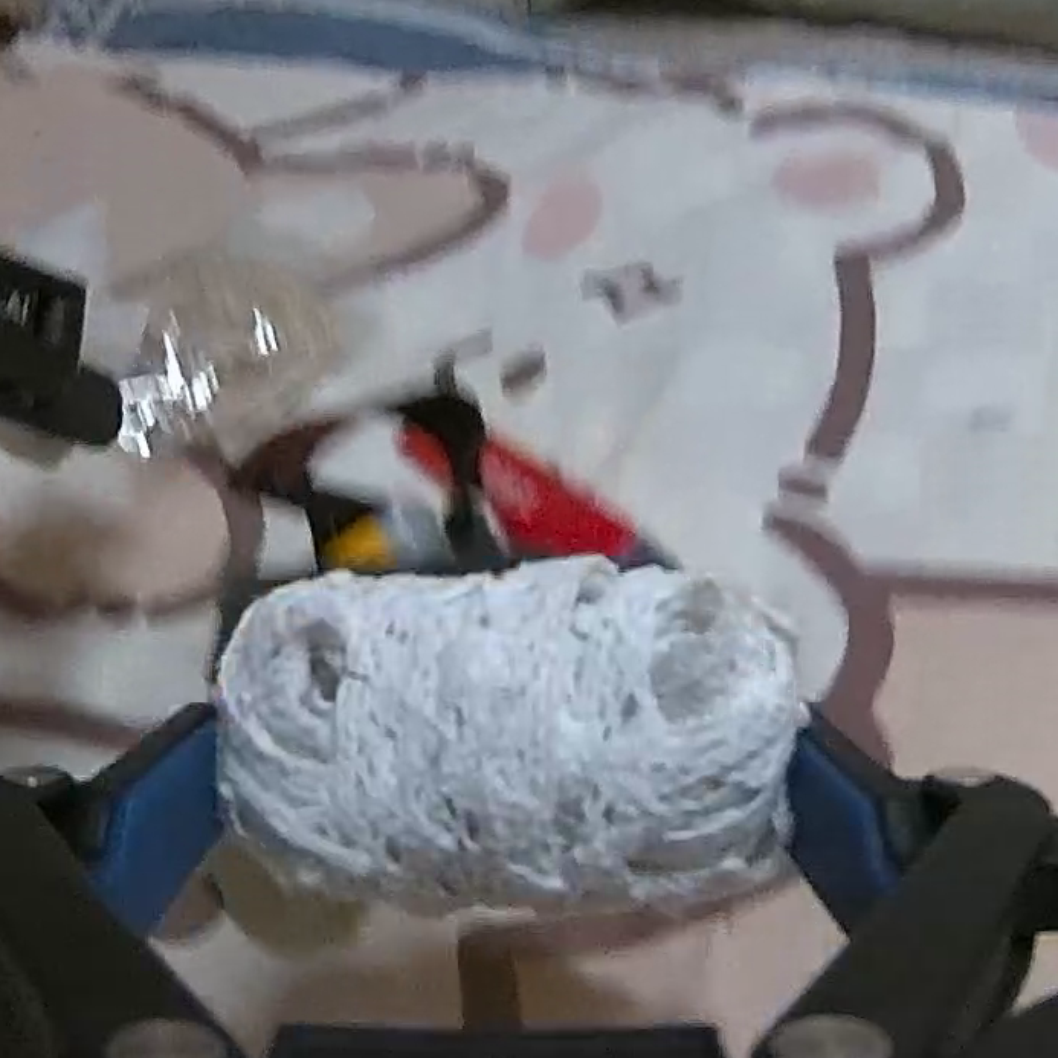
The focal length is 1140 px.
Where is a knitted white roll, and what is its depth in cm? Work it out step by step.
Location: (545, 736)
Endpoints: (221, 741), (797, 730)
Size in pixels = sqrt((797 - 221)^2 + (741 - 730)^2) = 576 px
True size: about 6.2 cm
Depth = focal length * true size / size in pixels = 1140 * 6.2 / 576 = 12.3 cm
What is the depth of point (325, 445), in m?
0.245
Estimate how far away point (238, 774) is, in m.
0.119
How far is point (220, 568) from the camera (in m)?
0.328
